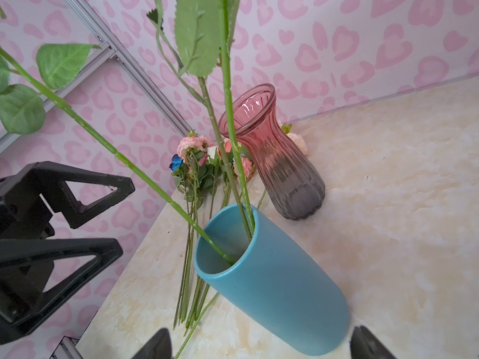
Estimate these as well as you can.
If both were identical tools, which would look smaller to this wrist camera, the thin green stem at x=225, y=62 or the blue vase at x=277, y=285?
The blue vase
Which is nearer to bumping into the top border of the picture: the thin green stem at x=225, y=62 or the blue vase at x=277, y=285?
The thin green stem
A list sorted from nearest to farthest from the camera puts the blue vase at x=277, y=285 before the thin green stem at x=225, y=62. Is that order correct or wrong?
Wrong
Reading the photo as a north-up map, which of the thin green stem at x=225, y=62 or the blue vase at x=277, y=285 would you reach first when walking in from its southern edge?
The blue vase
